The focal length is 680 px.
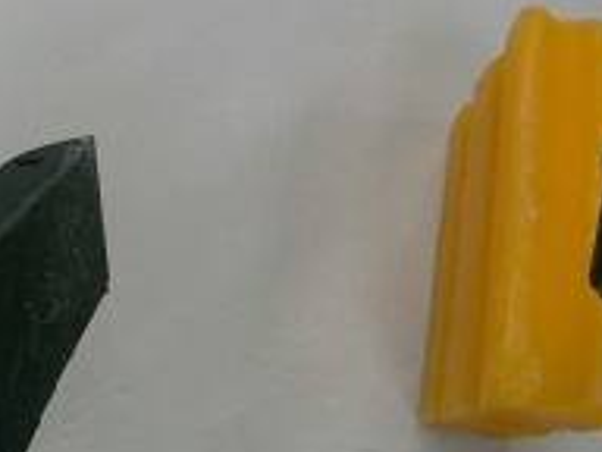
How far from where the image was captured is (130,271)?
218 millimetres

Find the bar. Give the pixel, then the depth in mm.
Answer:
[531,233], 158 mm

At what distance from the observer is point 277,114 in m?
0.242

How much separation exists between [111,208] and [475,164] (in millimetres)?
117

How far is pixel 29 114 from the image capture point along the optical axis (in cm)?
23.5

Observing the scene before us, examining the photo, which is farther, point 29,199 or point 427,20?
point 427,20

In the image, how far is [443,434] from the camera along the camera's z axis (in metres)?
0.207

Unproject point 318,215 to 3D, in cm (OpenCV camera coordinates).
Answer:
(0.6, -0.4, 23.0)

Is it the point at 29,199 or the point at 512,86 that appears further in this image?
the point at 512,86

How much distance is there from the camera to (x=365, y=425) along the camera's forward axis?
0.207 m

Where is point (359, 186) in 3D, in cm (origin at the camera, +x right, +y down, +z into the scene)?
(2.0, -1.4, 23.4)

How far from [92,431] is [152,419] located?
0.017 metres

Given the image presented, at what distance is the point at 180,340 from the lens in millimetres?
212

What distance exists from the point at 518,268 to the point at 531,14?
7.3 centimetres

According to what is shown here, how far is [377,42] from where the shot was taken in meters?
0.256

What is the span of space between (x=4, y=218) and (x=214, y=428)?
137 mm

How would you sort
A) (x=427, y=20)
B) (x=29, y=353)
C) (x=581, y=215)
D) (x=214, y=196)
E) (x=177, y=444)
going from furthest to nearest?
(x=427, y=20)
(x=214, y=196)
(x=177, y=444)
(x=581, y=215)
(x=29, y=353)

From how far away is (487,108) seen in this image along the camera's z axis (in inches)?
7.69
